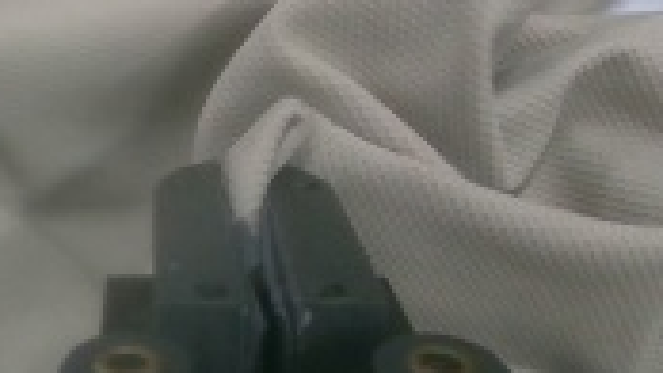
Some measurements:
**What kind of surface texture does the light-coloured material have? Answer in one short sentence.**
It has a fine, regular texture of small raised dots or weave.

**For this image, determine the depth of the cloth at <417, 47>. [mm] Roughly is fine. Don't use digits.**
One hundred twenty-two millimetres.

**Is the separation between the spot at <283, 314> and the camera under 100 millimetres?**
Yes.

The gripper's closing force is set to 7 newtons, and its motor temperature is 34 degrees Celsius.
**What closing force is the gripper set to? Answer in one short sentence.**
The gripper's closing force is set to 7 newtons.

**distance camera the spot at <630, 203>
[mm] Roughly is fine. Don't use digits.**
One hundred twenty-four millimetres.

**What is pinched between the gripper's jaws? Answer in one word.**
Fabric

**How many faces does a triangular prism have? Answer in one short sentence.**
A triangular prism has five faces.

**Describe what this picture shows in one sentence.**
A dark two-jawed gripper pinches a fold of rumpled, light beige-grey fabric in a close-up view.

